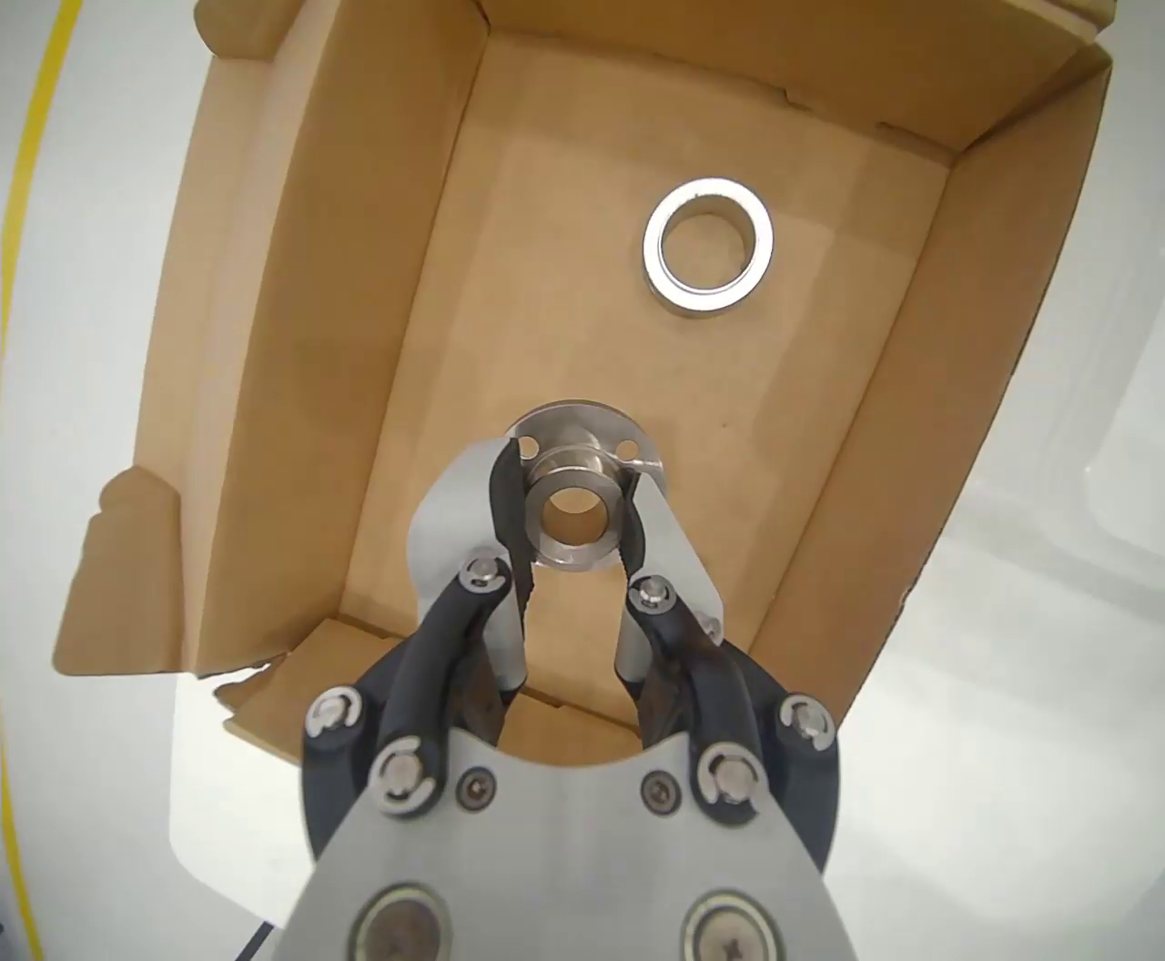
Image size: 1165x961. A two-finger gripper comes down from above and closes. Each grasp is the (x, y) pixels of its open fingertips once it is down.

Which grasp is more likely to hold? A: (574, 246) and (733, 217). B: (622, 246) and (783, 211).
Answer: B

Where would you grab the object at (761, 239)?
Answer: [[623, 221], [785, 288]]

